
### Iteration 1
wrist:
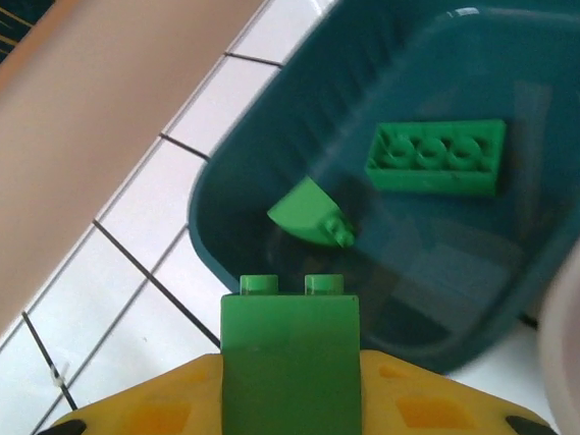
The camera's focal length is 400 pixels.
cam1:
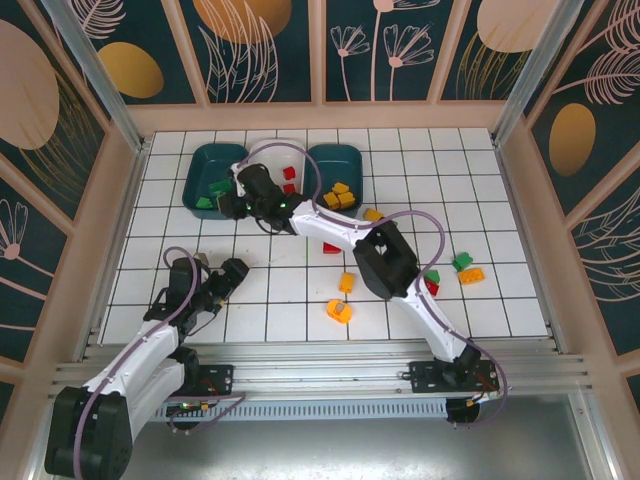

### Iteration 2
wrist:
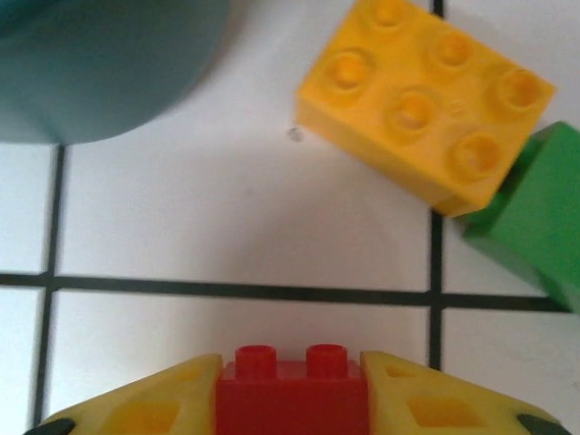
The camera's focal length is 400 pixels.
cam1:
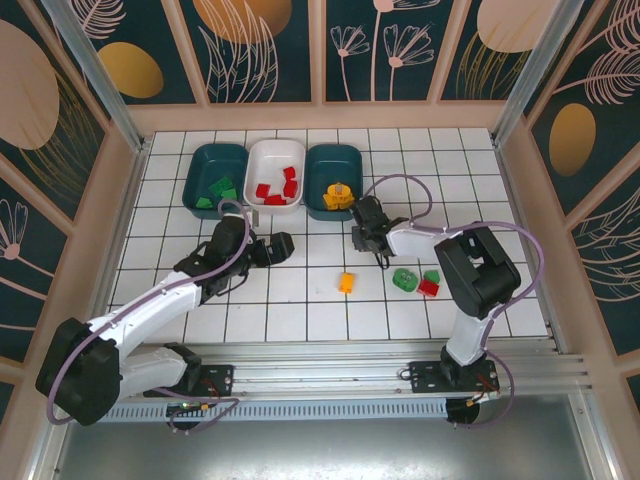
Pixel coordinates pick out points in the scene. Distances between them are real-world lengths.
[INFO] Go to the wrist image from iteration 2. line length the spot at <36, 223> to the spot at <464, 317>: 114 mm
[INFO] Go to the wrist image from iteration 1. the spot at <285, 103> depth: 233 mm
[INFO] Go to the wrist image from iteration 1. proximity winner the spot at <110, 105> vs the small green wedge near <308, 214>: the small green wedge near <308, 214>
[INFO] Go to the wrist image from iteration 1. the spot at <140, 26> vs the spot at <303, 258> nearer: the spot at <303, 258>
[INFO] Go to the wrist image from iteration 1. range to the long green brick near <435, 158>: 205 mm
